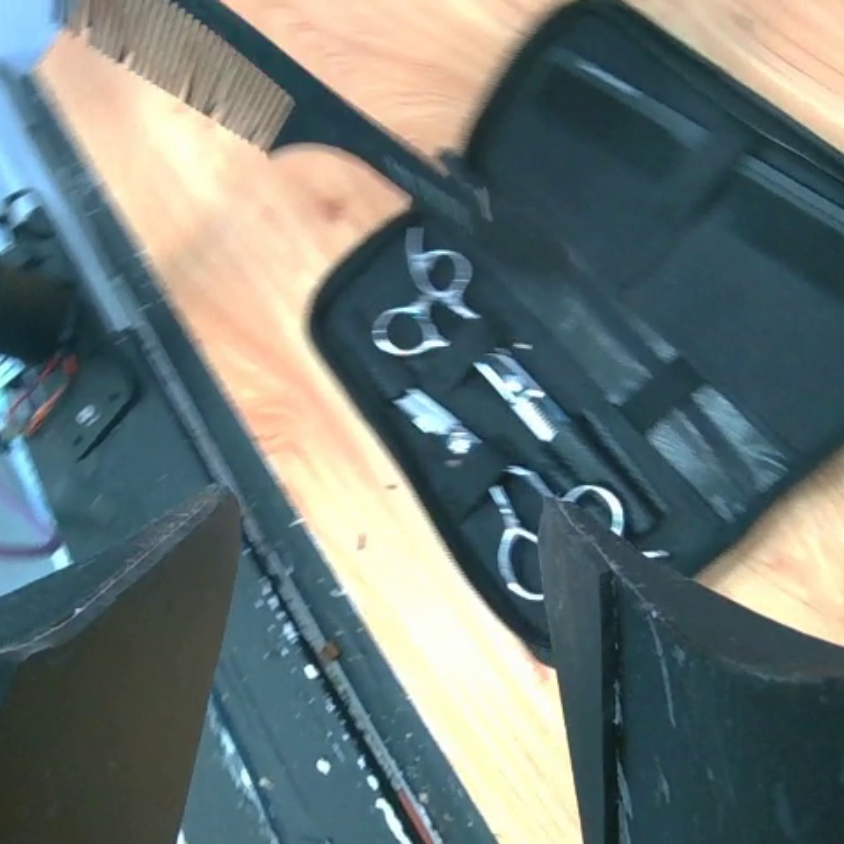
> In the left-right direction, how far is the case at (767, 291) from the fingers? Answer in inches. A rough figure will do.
right: 5
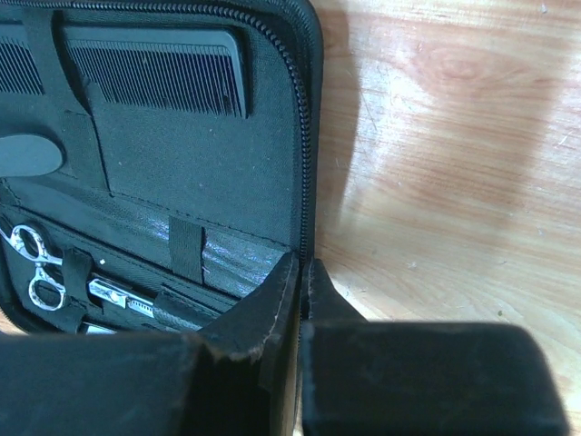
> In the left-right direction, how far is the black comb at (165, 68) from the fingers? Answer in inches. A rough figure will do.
left: 2
